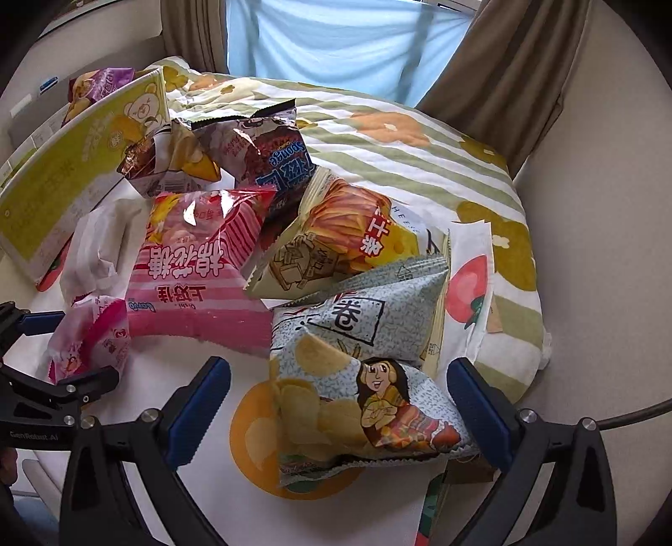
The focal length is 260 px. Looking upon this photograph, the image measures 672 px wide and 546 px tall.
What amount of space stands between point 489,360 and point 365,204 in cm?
36.4

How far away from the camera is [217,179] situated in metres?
0.195

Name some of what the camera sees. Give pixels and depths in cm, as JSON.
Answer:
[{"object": "striped pillow", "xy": [420, 155], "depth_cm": 64.6}, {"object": "cartoon woman", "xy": [381, 406], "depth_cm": 8.1}, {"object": "orange cheese-snack bag", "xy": [336, 234], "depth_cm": 12.6}]

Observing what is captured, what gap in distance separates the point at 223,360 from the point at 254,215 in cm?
9.3

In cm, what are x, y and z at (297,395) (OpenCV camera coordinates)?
(-1.3, 3.8, 8.5)

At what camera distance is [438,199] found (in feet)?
1.768

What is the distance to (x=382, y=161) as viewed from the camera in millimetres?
597

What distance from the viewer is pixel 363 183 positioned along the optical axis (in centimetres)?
53.7

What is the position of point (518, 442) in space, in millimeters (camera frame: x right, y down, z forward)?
(55, 47, 52)

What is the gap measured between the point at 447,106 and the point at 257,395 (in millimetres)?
1227

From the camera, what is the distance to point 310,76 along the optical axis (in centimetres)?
100.8

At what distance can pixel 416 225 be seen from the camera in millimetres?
143

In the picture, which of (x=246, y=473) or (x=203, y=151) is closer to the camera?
(x=246, y=473)

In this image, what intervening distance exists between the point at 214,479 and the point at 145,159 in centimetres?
23.6

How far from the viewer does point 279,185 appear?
18.6 cm

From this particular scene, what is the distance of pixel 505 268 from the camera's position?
0.443m

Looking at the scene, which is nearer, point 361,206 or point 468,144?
point 361,206

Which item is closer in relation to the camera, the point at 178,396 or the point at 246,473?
the point at 178,396
